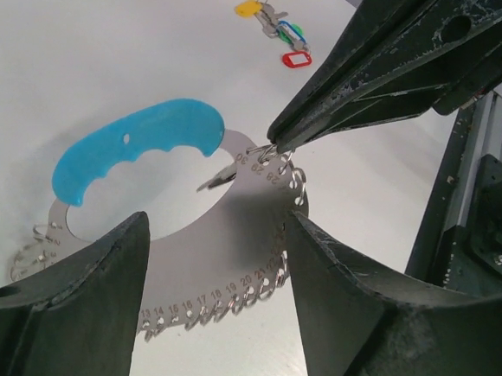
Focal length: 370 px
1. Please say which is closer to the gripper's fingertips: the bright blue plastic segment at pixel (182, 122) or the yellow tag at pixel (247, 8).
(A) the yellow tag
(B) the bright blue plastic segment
(B) the bright blue plastic segment
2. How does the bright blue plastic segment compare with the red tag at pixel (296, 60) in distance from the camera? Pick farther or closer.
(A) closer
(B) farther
(A) closer
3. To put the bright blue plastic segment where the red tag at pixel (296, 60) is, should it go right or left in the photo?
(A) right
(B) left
(A) right
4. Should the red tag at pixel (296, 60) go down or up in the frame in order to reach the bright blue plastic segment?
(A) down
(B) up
(A) down
